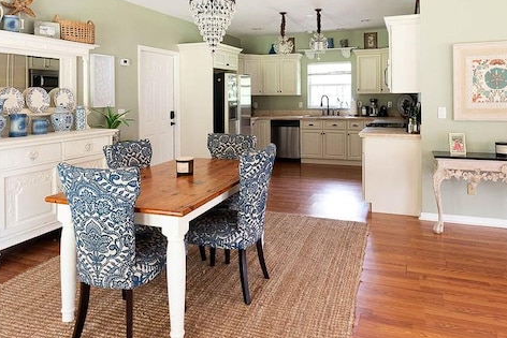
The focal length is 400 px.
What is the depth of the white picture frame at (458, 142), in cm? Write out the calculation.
Endpoints: (457, 132), (457, 155)
Actual size ≈ 22.1 cm
Size in the image = 155 - 132 = 23 px
Depth = focal length × actual size / size in the image = 400 × 22.1 / 23 = 384.3 cm
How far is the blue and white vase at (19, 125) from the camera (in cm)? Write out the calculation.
Endpoints: (18, 113), (18, 137)
Actual size ≈ 21.0 cm
Size in the image = 137 - 113 = 24 px
Depth = focal length × actual size / size in the image = 400 × 21.0 / 24 = 350.0 cm
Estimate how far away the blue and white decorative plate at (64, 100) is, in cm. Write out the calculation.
Endpoints: (63, 87), (63, 111)
Actual size ≈ 24.1 cm
Size in the image = 111 - 87 = 24 px
Depth = focal length × actual size / size in the image = 400 × 24.1 / 24 = 401.7 cm
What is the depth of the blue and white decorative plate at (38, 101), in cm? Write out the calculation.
Endpoints: (24, 100), (50, 100)
Actual size ≈ 24.7 cm
Size in the image = 50 - 24 = 26 px
Depth = focal length × actual size / size in the image = 400 × 24.7 / 26 = 380.0 cm
